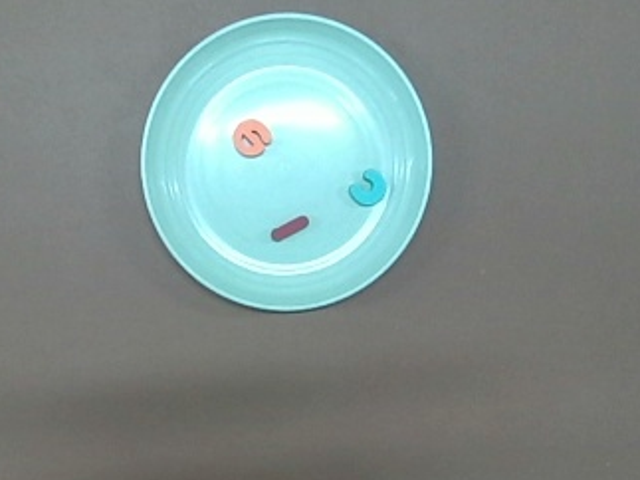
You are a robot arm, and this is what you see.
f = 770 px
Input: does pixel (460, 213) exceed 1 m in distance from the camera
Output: No.
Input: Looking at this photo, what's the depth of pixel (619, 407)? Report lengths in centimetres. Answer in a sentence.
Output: Pixel (619, 407) has a depth from the camera of 59.3 cm.
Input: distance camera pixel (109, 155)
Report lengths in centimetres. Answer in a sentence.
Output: Pixel (109, 155) appears at a camera distance of 54.1 cm.
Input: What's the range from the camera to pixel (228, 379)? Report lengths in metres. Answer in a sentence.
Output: The camera sees pixel (228, 379) at a depth of 0.557 m.
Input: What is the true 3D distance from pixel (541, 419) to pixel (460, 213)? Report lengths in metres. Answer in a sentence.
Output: A straight line from pixel (541, 419) to pixel (460, 213) would be 0.168 m long.
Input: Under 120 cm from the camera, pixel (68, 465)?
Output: Yes.
